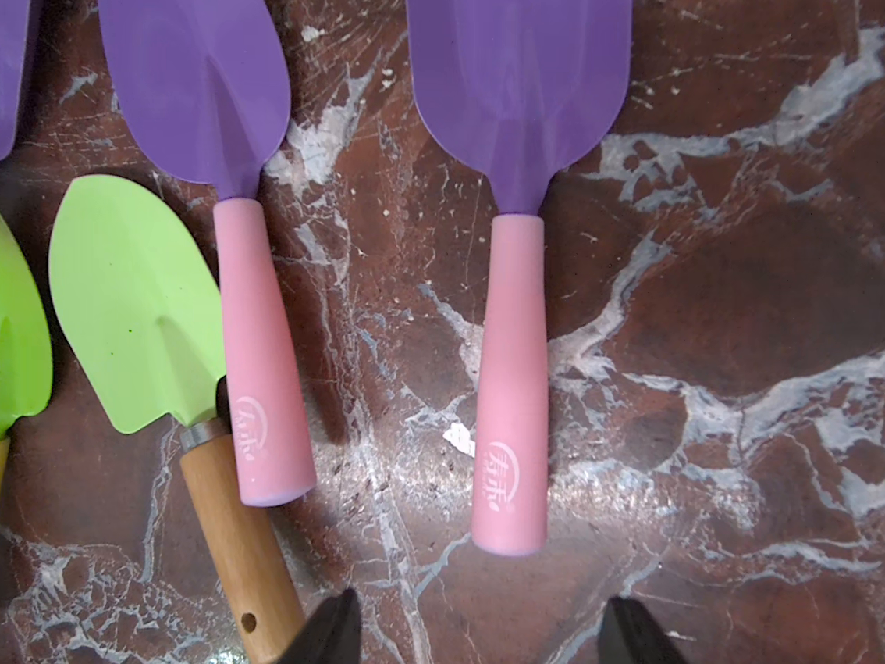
Someone who gets it wrong says the wooden handle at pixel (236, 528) is on which side of the gripper in the camera view, right or left?
A: left
B: right
B: right

If the gripper must avoid moving toward the wooden handle, should it shift left or right in the camera image?
A: right
B: left
A: right

